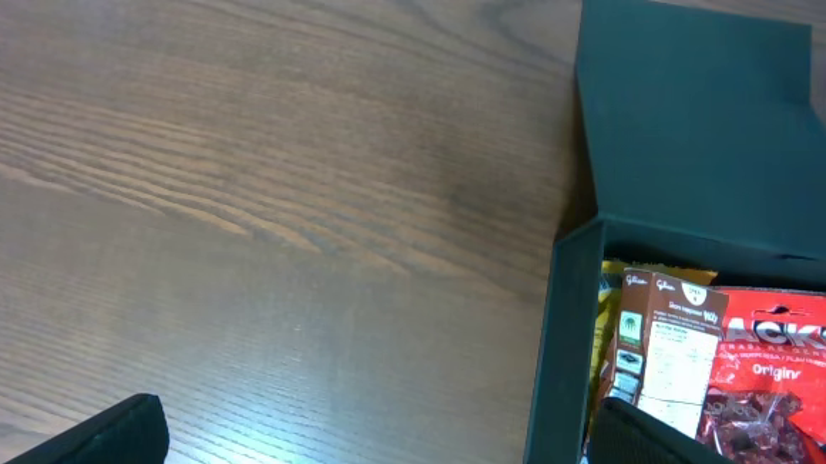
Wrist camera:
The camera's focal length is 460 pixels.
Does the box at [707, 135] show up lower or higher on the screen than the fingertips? Higher.
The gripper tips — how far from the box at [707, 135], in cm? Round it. 39 cm.
